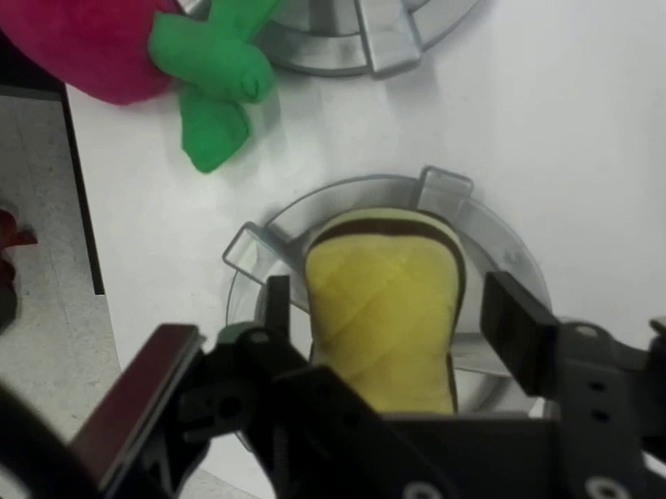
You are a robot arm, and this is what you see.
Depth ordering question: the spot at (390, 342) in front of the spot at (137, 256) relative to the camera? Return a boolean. true
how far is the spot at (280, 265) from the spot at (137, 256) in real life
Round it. 7 cm
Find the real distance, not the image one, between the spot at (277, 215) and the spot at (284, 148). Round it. 3 cm
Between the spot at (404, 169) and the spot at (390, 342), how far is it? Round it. 8 cm
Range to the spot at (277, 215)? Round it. 20 cm
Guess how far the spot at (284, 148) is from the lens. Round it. 20 cm
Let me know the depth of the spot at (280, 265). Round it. 19 cm
